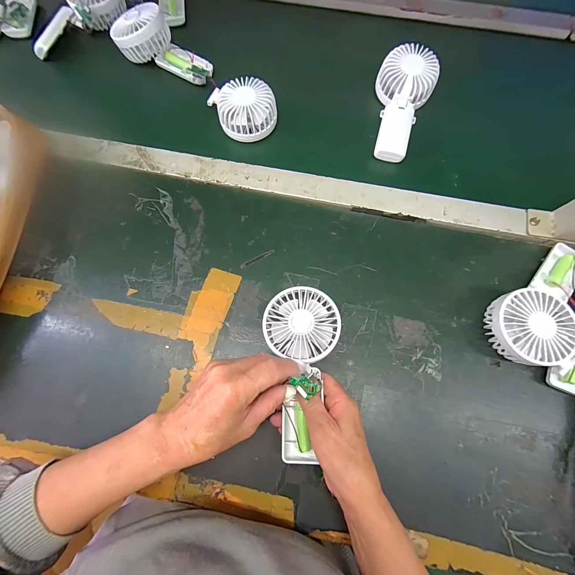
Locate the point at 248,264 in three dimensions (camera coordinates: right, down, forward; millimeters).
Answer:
(-53, -32, 379)

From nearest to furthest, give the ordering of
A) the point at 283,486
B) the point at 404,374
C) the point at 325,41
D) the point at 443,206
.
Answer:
1. the point at 283,486
2. the point at 404,374
3. the point at 443,206
4. the point at 325,41

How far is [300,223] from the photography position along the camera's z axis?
39.4cm

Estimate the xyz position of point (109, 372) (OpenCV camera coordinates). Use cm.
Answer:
(-22.1, 10.5, 34.1)

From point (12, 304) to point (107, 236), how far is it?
5.72 inches

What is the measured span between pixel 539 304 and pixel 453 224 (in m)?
0.14

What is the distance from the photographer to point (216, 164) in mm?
409

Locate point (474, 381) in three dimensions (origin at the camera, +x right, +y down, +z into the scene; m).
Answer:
(0.229, 0.115, 0.335)

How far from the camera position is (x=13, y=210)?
0.36m

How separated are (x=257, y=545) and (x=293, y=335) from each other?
0.19 meters

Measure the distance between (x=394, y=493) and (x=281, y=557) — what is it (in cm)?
13.9

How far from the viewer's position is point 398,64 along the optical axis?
0.41 meters

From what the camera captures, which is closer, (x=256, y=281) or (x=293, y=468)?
(x=293, y=468)

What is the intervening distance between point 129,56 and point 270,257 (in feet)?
1.36

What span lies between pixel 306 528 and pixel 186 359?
8.93 inches

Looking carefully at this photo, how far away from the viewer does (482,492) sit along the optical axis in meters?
0.30

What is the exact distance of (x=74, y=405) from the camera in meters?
0.33

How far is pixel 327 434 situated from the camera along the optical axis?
0.26 meters

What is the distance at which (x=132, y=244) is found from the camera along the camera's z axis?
382mm

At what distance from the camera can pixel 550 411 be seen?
327 mm

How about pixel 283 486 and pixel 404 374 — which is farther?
pixel 404 374

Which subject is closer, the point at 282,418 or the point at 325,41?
the point at 282,418

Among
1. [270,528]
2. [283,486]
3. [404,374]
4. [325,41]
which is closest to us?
[270,528]
